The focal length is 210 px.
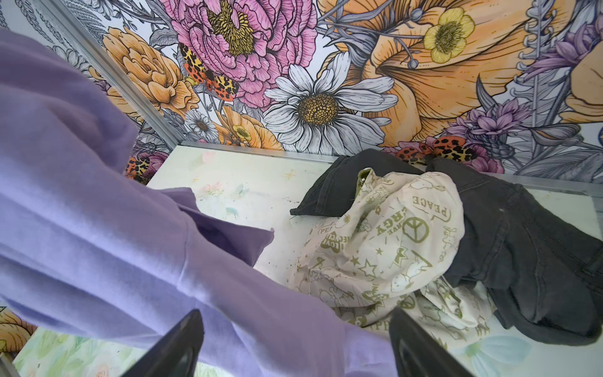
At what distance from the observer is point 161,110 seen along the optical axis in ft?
2.47

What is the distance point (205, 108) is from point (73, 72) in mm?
577

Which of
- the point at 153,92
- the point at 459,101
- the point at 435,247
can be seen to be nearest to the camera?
the point at 435,247

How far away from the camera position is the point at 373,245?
0.28 meters

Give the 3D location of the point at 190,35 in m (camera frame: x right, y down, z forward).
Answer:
(-0.233, -0.338, 0.466)

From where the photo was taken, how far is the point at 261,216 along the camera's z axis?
53.9 centimetres

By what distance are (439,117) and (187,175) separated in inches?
28.00

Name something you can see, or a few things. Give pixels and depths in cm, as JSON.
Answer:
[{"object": "black cloth", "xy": [522, 244], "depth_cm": 25.2}]

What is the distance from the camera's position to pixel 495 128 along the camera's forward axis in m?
0.38

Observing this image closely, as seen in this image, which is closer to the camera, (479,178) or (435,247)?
(435,247)

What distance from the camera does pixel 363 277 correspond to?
291 millimetres

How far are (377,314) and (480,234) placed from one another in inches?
6.16

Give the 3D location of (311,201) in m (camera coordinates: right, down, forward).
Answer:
(0.036, 0.006, 0.496)

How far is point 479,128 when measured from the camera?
392 millimetres

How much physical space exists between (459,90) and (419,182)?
0.20 m

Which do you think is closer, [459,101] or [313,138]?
[459,101]

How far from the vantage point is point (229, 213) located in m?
0.57

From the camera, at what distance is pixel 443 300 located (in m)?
0.28
